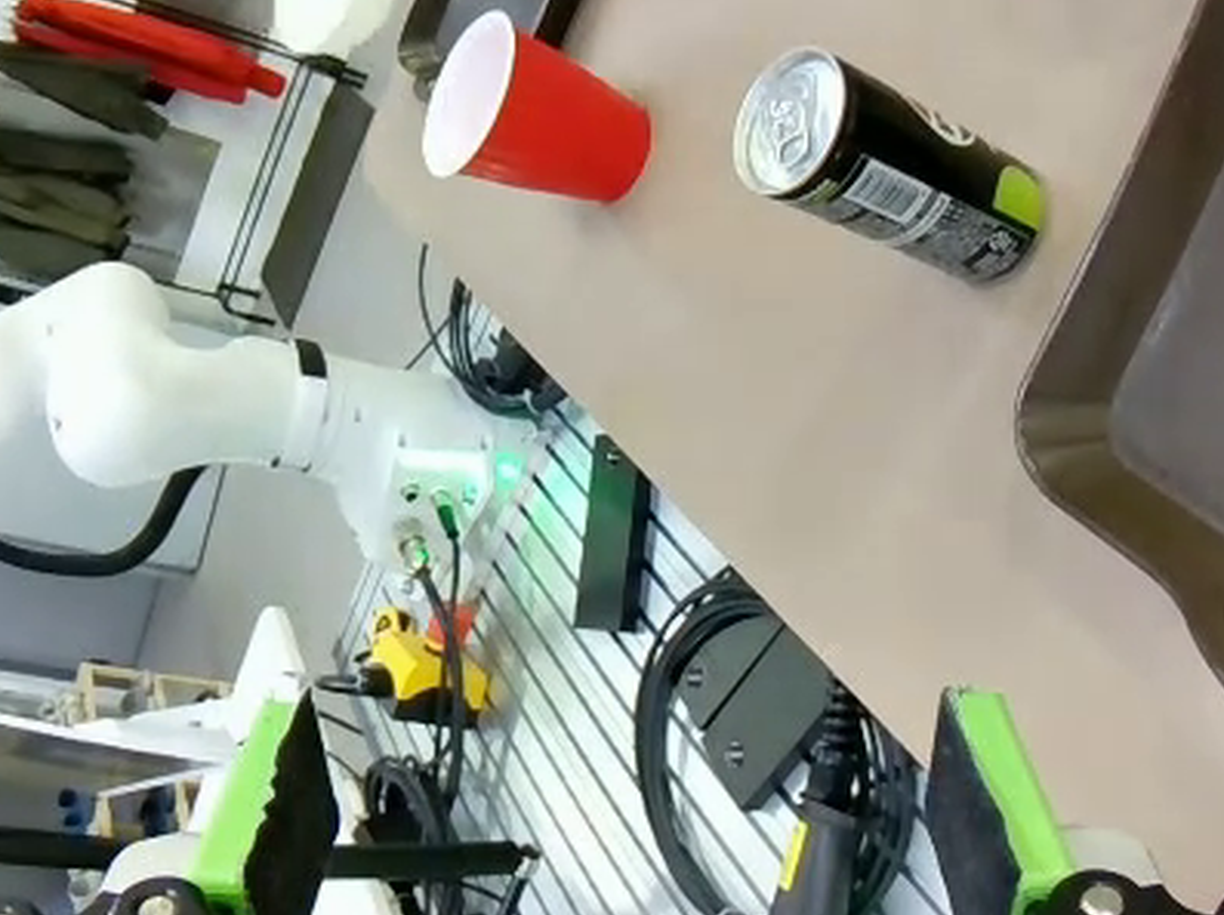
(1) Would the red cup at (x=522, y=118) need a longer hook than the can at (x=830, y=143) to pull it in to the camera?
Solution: yes
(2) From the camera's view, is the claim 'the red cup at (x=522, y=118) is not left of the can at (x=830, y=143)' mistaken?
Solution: yes
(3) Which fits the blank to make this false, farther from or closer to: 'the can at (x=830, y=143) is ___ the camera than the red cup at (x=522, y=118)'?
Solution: farther from
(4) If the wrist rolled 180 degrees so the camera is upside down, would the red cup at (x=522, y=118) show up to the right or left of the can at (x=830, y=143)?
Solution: right
